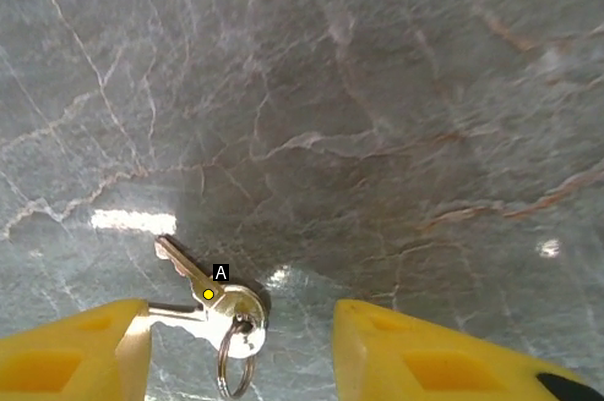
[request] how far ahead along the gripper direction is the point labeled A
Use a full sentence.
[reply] The approach-axis offset between the TCP and the point labeled A is 1.3 centimeters.
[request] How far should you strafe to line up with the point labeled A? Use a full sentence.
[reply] Centering the tool tip on the point labeled A calls for a sideways translation of 0.8 centimeters to the left.
